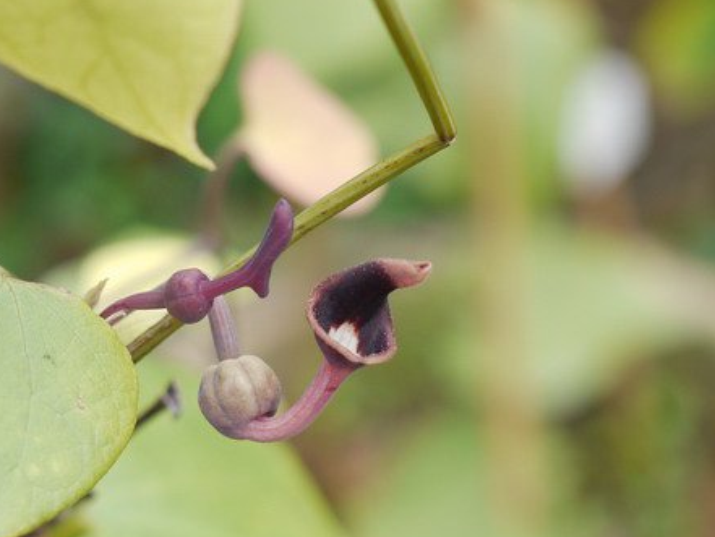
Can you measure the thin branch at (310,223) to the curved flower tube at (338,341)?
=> 14 millimeters
